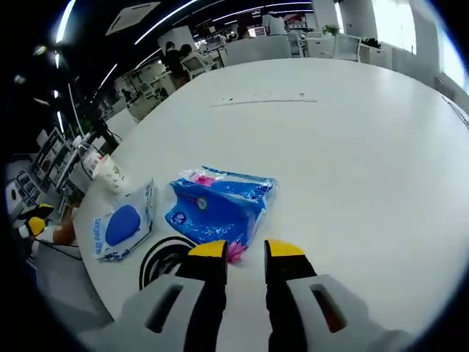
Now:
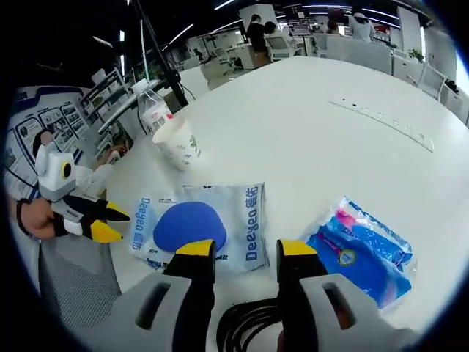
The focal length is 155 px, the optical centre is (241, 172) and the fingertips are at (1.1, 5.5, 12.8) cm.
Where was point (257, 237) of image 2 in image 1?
[151, 210]
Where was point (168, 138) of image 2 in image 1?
[99, 171]
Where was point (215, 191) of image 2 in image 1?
[131, 196]
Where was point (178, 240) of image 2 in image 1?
[119, 234]
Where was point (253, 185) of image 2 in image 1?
[149, 182]
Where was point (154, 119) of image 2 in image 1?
[91, 162]
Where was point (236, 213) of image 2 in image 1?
[142, 202]
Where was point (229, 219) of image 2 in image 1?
[139, 208]
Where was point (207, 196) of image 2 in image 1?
[128, 200]
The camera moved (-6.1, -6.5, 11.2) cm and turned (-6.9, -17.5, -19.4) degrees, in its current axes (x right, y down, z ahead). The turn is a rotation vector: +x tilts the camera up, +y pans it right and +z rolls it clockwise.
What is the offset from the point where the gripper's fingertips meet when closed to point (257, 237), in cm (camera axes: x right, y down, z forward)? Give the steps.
Match in image 1: (151, 210)
Lens distortion: noticeable, but triangulation still works here
Corrected for the turn = (151, 210) rotated by (6.9, 17.5, 19.4) degrees = (203, 167)
Shift in y = 167 - 237 = -70 px
Pixels from centre = 167 - 172 = -5 px
Depth = (focal length · move down - pixels from centre · move ahead) / shift = (155 · (-6.5) - (-5) · 11.2) / (-70) = (-1007.5 - (-56)) / (-70) = -951.5 / (-70) = 13.6 cm
Right of the camera ≈ 1.5 cm
Down from the camera ≈ 6.2 cm
Offset = (right, down, depth) - fingertips = (1.5, 6.2, 13.6) - (1.1, 5.5, 12.8) = (0.4, 0.7, 0.8) cm
Between the fingers? maybe
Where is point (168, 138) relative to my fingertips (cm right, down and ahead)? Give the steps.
Match in image 1: (99, 171)
Lens distortion: too large to triangulate
Depth by eye ≈ 20.2 cm
Right of the camera ≈ -10.5 cm
Down from the camera ≈ -4.8 cm
Offset = (right, down, depth) - fingertips = (-10.5, -4.8, 20.2) - (1.1, 5.5, 12.8) = (-11.6, -10.3, 7.4) cm
Between the fingers? no
